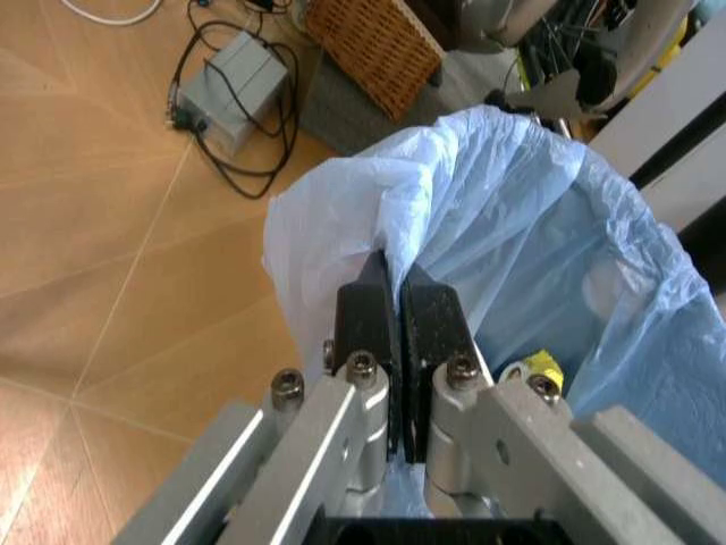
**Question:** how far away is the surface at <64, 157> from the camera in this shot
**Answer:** 61.1cm

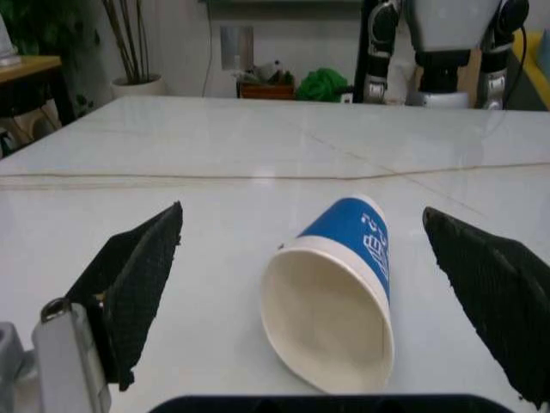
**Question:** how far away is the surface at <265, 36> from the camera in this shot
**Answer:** 200.2cm

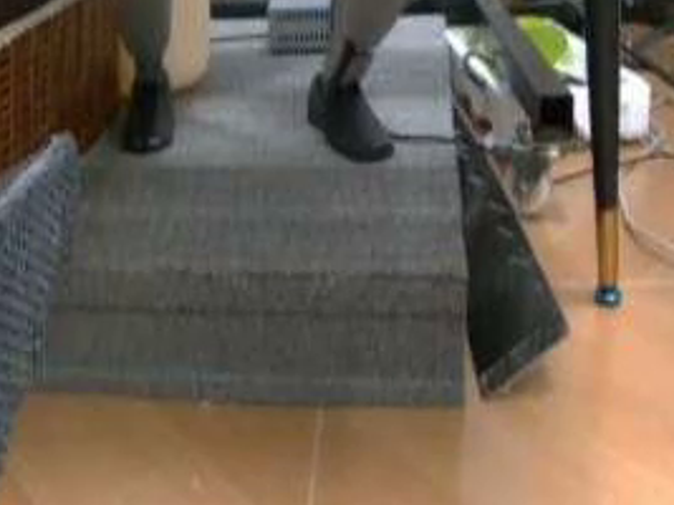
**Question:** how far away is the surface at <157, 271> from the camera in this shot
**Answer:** 85.0cm

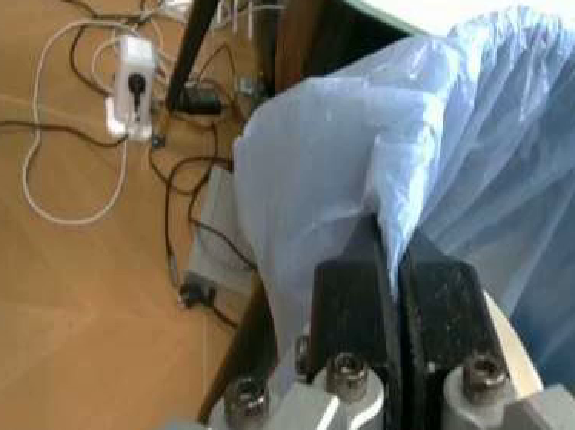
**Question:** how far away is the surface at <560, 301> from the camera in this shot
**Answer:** 21.7cm

